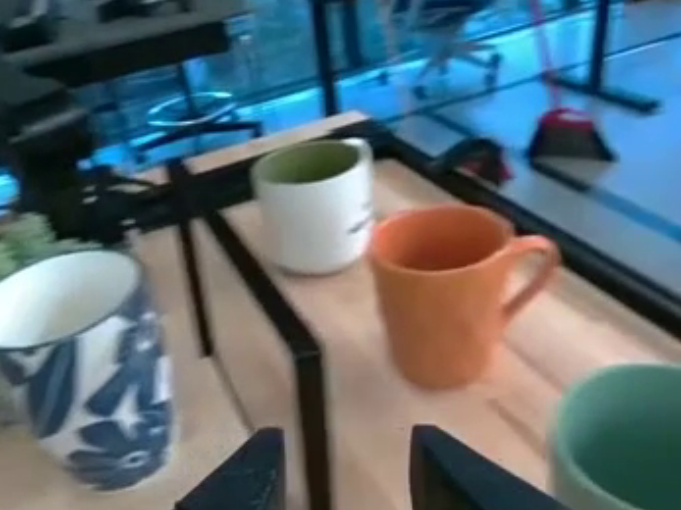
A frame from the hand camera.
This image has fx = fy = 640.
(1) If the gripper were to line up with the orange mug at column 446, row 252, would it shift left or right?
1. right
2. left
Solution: 1. right
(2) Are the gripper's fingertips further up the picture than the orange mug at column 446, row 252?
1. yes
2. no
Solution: 2. no
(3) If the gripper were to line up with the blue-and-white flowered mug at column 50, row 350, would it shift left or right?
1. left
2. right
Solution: 1. left
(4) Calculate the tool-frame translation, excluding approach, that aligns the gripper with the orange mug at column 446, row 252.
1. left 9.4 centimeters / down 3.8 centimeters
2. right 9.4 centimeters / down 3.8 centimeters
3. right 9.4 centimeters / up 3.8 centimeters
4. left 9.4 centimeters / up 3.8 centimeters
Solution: 2. right 9.4 centimeters / down 3.8 centimeters
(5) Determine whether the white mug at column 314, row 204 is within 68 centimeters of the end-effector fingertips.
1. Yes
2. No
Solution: 1. Yes
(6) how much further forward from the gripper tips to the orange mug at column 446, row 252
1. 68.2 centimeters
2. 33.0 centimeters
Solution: 2. 33.0 centimeters
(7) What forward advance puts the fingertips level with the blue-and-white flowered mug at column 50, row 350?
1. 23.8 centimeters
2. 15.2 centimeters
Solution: 2. 15.2 centimeters
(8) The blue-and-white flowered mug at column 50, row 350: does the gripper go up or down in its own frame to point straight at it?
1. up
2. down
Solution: 2. down
